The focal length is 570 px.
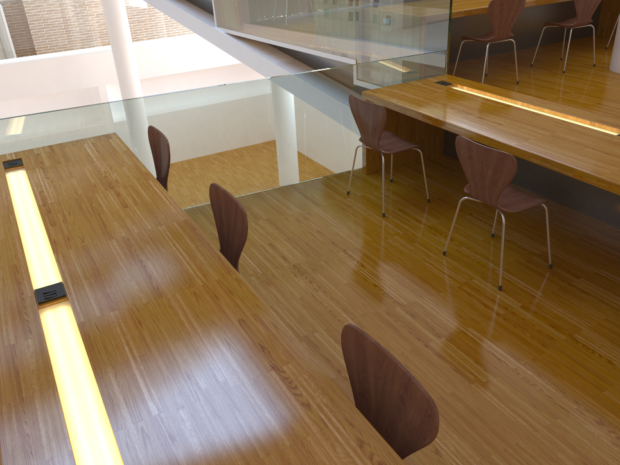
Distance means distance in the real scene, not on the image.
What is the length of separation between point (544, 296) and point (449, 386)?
0.81 m

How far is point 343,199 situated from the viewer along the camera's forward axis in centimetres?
380

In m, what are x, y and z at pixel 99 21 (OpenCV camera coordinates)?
(-4.81, -4.82, 13.08)

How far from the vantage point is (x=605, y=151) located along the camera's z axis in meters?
2.71

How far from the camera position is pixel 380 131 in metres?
3.36

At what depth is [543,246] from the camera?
3137 mm

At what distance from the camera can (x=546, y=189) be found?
365 centimetres

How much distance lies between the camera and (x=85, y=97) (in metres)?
13.8

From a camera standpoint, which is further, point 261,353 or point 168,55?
point 168,55

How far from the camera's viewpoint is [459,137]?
2.75 meters

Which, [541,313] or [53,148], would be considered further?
[53,148]

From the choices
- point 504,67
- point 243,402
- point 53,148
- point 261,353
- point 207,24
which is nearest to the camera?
point 243,402

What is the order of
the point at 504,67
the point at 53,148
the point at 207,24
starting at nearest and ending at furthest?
the point at 53,148 < the point at 504,67 < the point at 207,24

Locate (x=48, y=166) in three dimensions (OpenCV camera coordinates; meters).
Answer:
(-1.33, -0.33, 2.91)

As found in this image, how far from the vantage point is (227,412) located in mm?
1371

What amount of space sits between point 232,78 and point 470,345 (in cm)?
1401

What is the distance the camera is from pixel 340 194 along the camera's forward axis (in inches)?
152

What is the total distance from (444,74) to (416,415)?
11.2 ft

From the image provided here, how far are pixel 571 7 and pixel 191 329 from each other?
605 cm

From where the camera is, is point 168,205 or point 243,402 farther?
point 168,205

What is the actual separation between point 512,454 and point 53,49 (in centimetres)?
1357

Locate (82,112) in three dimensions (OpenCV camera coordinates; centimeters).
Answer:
(-130, -69, 327)

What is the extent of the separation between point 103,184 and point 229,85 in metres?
1.23
